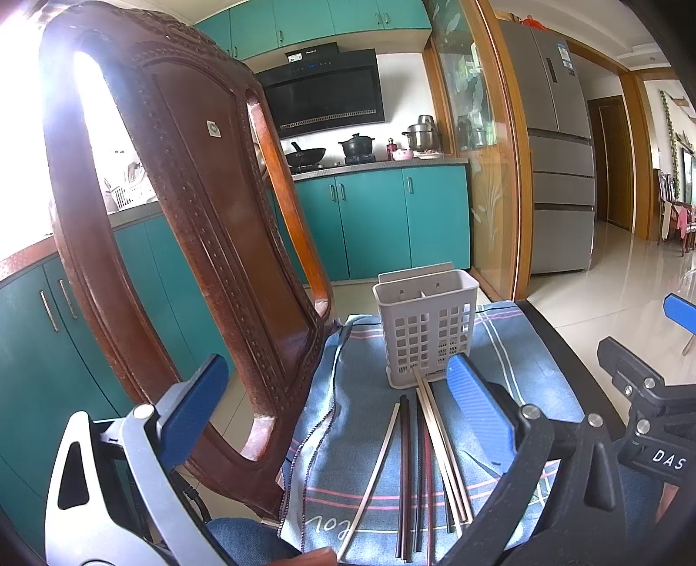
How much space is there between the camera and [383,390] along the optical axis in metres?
0.39

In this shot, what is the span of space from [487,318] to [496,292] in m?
1.03

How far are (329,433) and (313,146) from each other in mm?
2068

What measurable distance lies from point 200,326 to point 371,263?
1.19 metres

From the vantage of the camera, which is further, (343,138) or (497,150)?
(343,138)

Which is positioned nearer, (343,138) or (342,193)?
(342,193)

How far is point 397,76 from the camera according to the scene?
5.525 feet

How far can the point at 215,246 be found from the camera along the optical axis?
0.24m

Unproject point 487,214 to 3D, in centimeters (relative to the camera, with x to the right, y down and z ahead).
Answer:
(85.9, -37.9, 131.9)

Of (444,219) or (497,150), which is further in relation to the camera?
(444,219)

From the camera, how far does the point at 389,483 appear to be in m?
0.24

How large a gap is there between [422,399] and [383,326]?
125 millimetres

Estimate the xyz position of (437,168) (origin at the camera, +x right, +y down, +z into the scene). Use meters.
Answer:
(0.632, -0.705, 1.481)

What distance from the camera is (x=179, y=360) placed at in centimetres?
76.1

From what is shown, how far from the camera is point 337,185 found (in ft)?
5.28

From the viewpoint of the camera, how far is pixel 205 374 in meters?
0.09

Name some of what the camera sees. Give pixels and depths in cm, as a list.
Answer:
- upright white perforated utensil holder (426,330): 35.5 cm
- blue striped cloth (360,418): 34.8 cm

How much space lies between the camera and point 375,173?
5.088 feet
